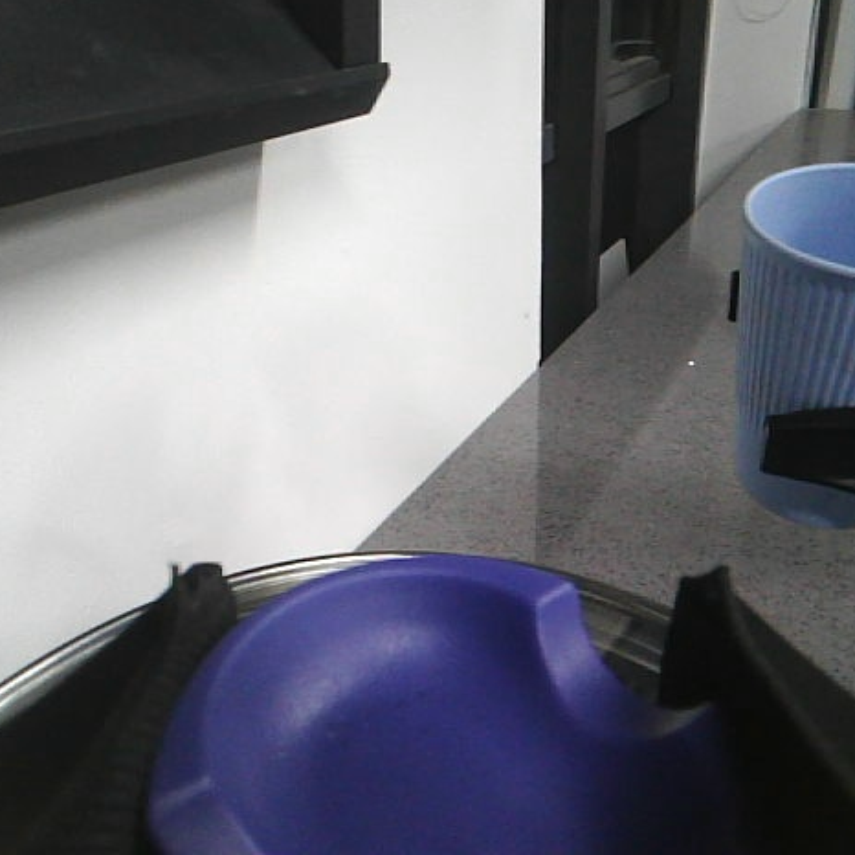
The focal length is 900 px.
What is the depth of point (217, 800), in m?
0.084
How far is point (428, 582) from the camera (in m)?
0.111
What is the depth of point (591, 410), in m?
0.797
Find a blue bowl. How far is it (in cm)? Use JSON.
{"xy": [426, 703], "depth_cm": 10.2}
